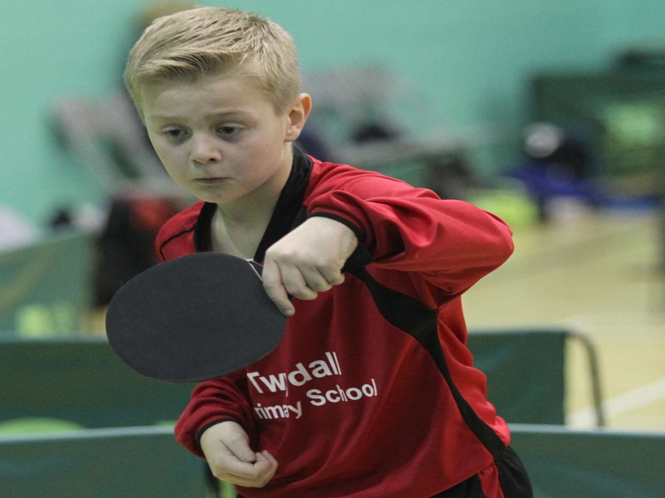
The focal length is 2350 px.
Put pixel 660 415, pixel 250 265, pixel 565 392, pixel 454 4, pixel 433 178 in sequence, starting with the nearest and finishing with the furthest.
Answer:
pixel 250 265 < pixel 565 392 < pixel 660 415 < pixel 433 178 < pixel 454 4

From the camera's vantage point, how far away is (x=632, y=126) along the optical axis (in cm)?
2789

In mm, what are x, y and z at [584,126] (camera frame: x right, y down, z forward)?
(3023, -1477, 28199)

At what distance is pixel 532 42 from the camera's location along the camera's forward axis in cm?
3079

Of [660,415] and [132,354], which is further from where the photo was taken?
[660,415]

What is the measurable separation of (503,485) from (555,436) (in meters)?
1.35

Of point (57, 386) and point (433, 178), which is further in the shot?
point (433, 178)

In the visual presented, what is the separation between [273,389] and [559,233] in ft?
62.9

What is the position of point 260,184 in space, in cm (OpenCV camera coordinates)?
(-9, -8, 299)

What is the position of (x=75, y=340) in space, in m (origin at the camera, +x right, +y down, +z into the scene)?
(-0.69, 0.25, 6.27)

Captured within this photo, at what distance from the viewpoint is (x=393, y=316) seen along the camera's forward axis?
3.02 metres

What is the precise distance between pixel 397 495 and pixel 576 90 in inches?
1005

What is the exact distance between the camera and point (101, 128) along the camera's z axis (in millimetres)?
17010

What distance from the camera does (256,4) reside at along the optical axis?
20.1 m

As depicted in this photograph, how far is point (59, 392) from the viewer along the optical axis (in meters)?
6.31

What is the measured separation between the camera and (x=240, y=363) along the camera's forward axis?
2.66 meters

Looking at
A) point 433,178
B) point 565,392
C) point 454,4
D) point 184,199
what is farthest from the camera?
point 454,4

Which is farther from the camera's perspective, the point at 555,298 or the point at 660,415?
the point at 555,298

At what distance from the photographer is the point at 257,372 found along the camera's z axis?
10.7ft

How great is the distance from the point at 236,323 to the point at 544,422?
3.62 metres

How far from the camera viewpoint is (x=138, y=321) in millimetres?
2776

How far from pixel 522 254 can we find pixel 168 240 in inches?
648

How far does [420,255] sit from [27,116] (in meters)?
13.8
